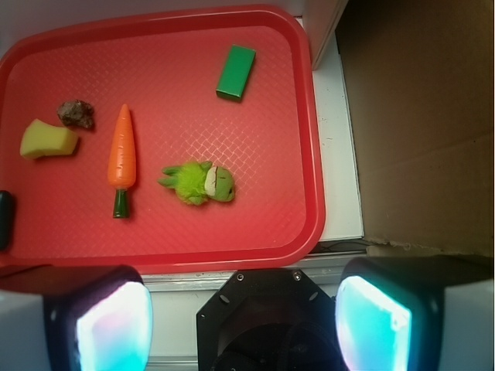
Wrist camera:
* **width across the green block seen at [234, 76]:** 3cm.
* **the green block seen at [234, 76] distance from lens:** 27cm.
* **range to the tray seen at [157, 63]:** 28cm.
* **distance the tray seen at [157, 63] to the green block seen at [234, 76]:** 9cm.
